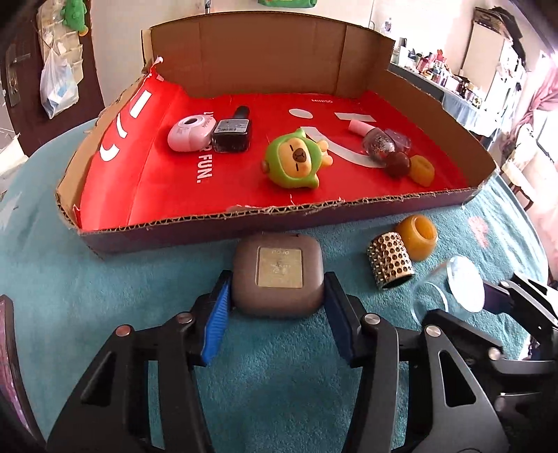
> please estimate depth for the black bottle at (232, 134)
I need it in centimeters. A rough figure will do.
roughly 18 cm
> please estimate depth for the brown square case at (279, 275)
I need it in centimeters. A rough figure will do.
roughly 11 cm
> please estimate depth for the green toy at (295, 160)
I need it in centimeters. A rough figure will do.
roughly 14 cm
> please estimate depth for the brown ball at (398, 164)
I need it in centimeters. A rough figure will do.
roughly 18 cm
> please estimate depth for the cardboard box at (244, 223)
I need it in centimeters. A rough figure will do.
roughly 11 cm
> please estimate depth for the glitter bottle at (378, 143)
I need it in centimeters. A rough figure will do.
roughly 19 cm
